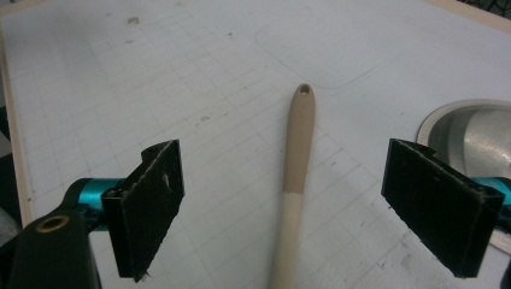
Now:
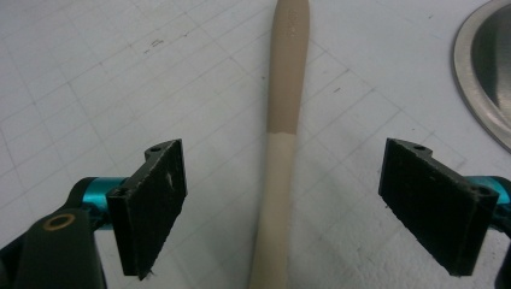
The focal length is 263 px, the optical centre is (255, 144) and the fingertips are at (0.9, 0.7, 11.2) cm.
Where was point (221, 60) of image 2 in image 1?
[251, 135]
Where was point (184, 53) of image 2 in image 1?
[225, 128]
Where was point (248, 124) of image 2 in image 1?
[269, 184]
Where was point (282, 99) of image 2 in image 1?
[294, 168]
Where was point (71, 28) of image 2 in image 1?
[143, 103]
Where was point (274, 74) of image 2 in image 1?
[289, 147]
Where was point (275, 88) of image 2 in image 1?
[289, 158]
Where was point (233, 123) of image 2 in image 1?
[258, 183]
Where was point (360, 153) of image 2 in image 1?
[348, 211]
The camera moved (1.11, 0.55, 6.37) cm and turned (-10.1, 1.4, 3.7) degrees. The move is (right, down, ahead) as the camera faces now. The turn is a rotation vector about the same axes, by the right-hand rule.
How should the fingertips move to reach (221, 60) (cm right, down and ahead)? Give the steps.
In image 1: (251, 135)
Lens distortion: small
Without the rotation = (251, 135) rotated by (10.1, -1.4, -3.7) degrees = (242, 88)
Disparity in y = 88 − 60 = 28 px
Pixels from centre = 88 − 144 = -56 px
Depth = (focal length × move down − pixels from centre × move ahead) ÷ disparity = (263 × 0.55 − (-56) × 6.37) ÷ 28 = (144.65 − (-356.72)) ÷ 28 = 501.37 ÷ 28 = 17.9 cm
Right of the camera = (x − centre x) × depth ÷ focal length = (221 − 255) × 17.9 ÷ 263 = -2.3 cm
Down from the camera = (y − centre y) × depth ÷ focal length = (60 − 144) × 17.9 ÷ 263 = -5.7 cm
From the fingertips = (right, down, depth) − fingertips = (-2.3, -5.7, 17.9) − (0.9, 0.7, 11.2) = (-3.2, -6.4, 6.7) cm
Between the fingers? no
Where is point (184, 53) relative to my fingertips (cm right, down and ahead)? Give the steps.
In image 1: (225, 128)
Lens distortion: small
Without the rotation = (225, 128) rotated by (10.1, -1.4, -3.7) degrees = (215, 83)
Disparity in x = 215 − 184 = 31 px
Pixels from centre = 215 − 255 = -40 px
Depth = (focal length × move right − pixels from centre × move ahead) ÷ disparity = (263 × 1.11 − (-40) × 6.37) ÷ 31 = (291.93 − (-254.8)) ÷ 31 = 546.73 ÷ 31 = 17.6 cm
Right of the camera = (x − centre x) × depth ÷ focal length = (184 − 255) × 17.6 ÷ 263 = -4.8 cm
Down from the camera = (y − centre y) × depth ÷ focal length = (53 − 144) × 17.6 ÷ 263 = -6.1 cm
From the fingertips = (right, down, depth) − fingertips = (-4.8, -6.1, 17.6) − (0.9, 0.7, 11.2) = (-5.7, -6.8, 6.4) cm
Between the fingers? no
